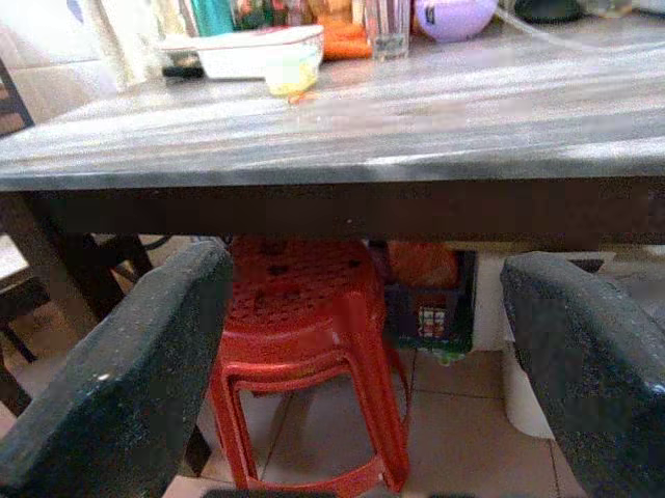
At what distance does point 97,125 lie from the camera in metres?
0.555

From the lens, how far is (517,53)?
531 mm

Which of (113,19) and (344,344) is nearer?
(344,344)

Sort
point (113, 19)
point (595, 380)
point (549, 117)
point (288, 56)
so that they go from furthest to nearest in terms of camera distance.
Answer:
1. point (113, 19)
2. point (288, 56)
3. point (549, 117)
4. point (595, 380)

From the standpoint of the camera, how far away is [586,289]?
74 mm

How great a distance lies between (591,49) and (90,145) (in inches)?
23.08

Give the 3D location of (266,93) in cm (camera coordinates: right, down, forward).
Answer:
(-8.7, -19.5, 55.1)

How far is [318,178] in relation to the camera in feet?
1.076

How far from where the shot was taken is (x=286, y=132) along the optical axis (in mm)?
398

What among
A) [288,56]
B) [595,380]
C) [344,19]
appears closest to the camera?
[595,380]

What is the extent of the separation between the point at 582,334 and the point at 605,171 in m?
0.247

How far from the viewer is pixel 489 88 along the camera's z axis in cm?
41.5

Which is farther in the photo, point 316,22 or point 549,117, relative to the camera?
point 316,22

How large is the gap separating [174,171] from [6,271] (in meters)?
0.725

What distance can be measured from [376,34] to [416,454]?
76.6 cm

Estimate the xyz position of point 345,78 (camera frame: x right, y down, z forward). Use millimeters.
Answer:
(17, -217, 557)

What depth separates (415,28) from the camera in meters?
0.706

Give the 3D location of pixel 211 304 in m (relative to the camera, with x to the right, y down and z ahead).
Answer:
(-0.024, 0.012, 0.085)

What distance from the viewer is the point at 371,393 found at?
641 millimetres

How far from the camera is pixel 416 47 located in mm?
670

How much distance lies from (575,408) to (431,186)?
25.1 centimetres

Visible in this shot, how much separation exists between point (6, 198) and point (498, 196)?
1.734 feet

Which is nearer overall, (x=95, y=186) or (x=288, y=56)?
(x=95, y=186)
